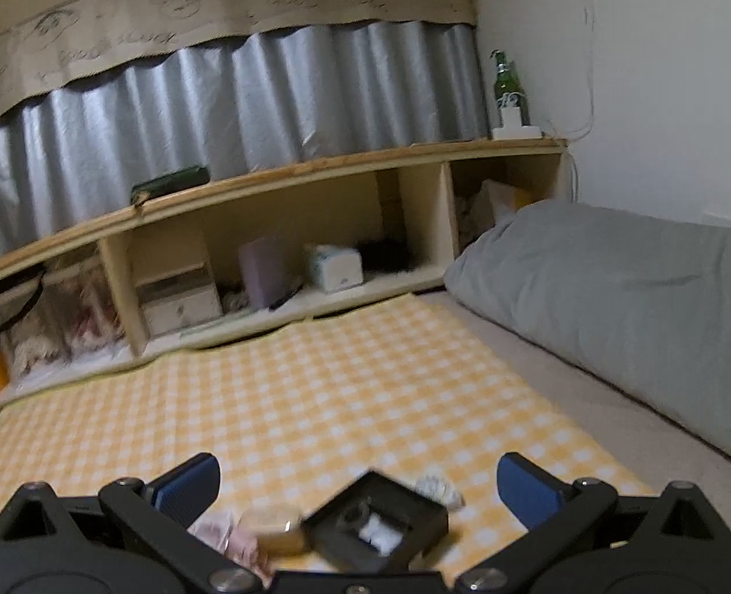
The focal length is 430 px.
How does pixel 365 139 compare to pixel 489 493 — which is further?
pixel 365 139

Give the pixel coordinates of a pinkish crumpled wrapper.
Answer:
[231,541]

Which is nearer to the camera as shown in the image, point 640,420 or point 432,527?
point 432,527

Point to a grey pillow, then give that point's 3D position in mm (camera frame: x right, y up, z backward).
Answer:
(642,318), at (383, -19, -508)

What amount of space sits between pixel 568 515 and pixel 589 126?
1.055 meters

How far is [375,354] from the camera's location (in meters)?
0.708

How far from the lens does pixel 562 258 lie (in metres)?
0.694

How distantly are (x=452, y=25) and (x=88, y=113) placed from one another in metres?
1.063

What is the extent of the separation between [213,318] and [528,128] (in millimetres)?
853

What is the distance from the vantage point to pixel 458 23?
1.123 meters

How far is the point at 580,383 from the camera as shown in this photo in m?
0.561

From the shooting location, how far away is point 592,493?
0.075 meters

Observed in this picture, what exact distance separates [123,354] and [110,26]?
848 millimetres

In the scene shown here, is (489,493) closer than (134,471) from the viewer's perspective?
Yes

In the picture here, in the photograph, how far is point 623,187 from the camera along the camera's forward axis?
83.4 cm

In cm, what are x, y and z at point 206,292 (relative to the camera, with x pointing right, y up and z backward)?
(-34.4, 1.4, -89.1)

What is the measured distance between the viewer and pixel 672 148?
669 mm

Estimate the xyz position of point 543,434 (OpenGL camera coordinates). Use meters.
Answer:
(0.217, -0.162, -0.471)

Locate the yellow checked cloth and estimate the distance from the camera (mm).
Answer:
(295, 399), 619 mm

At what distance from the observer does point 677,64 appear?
1.916 feet
